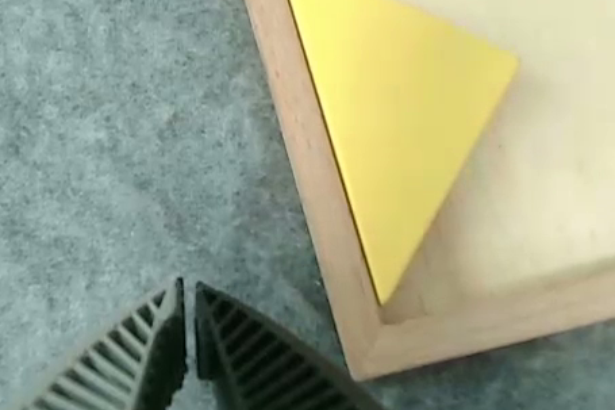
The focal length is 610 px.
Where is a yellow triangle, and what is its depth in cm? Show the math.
Location: (399, 118)
Edge pixels: (327, 127), (516, 70)
Size in pixels = √((516 - 327)² + (127 - 70)²) = 197 px
Physical size ≈ 4.4 cm
Distance = focal length · physical size / size in pixels = 610 · 4.4 / 197 = 13.6 cm
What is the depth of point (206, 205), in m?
0.144
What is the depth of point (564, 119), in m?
0.139
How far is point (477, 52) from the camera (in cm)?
13.9
